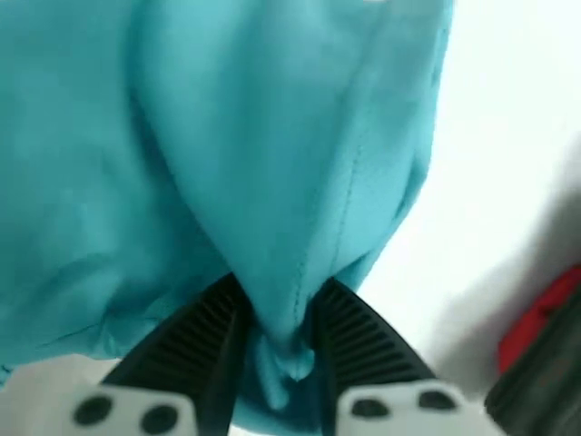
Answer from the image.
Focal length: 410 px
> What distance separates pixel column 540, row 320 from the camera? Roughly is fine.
17 centimeters
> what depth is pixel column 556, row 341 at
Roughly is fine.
16 centimeters
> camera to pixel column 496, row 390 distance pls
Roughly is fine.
17 centimeters
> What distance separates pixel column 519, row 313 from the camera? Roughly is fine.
19 centimeters
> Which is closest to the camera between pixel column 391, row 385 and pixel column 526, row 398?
pixel column 391, row 385
